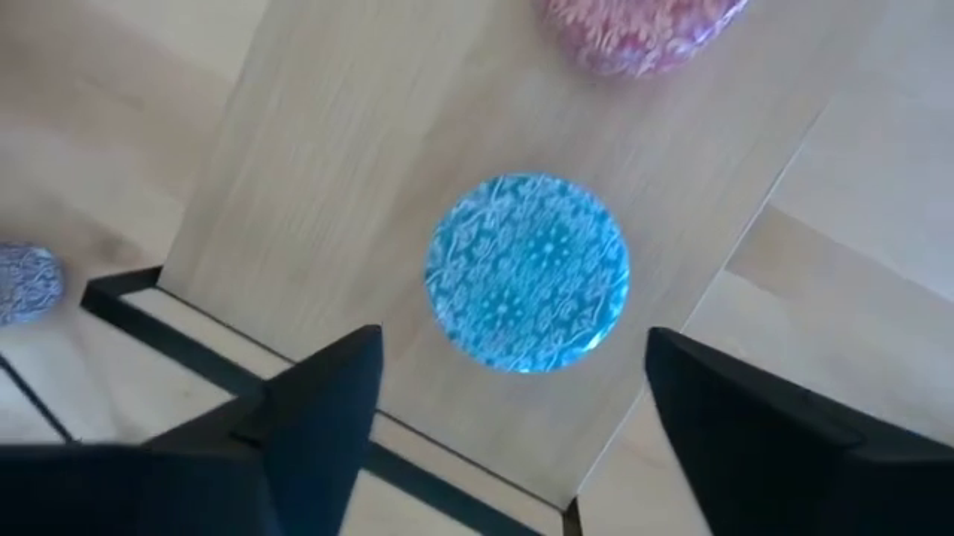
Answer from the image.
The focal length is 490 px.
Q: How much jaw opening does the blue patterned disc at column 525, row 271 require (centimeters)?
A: Approximately 6.1 centimeters.
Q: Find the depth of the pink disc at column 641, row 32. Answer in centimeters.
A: Approximately 12.8 centimeters.
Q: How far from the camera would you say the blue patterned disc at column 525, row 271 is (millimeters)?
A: Approximately 144 millimeters.
